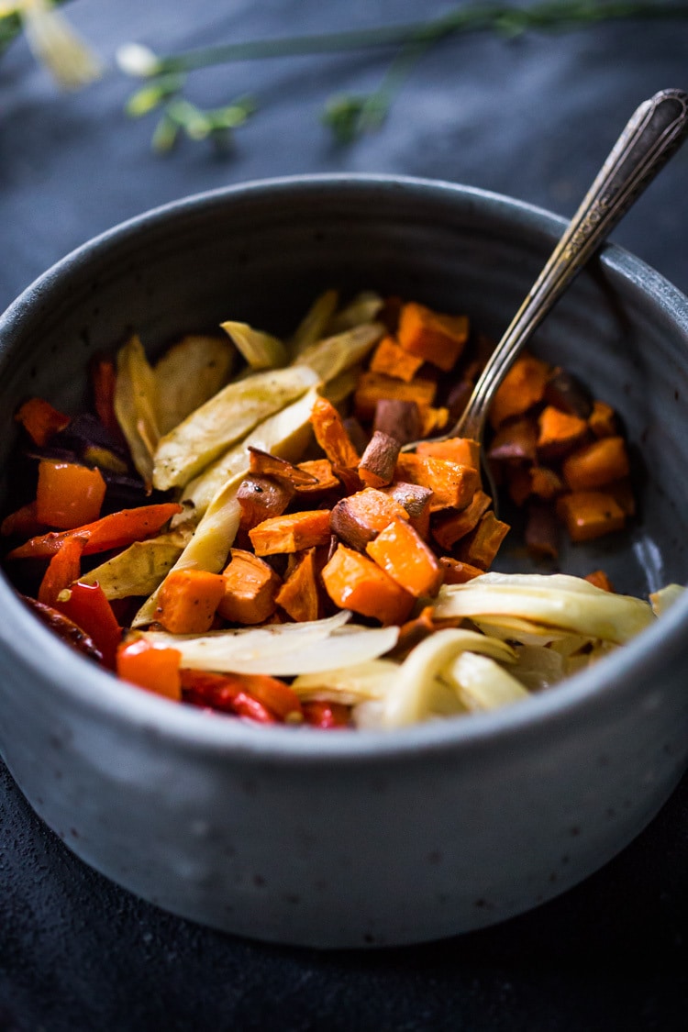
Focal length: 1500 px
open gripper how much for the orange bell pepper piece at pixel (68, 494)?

0.019 m.

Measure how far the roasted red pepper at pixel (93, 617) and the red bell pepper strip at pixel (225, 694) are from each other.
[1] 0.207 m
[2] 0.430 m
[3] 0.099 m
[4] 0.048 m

[4]

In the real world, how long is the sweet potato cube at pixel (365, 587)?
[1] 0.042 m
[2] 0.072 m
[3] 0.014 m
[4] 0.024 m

[4]

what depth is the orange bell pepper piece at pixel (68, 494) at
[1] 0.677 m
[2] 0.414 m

[2]

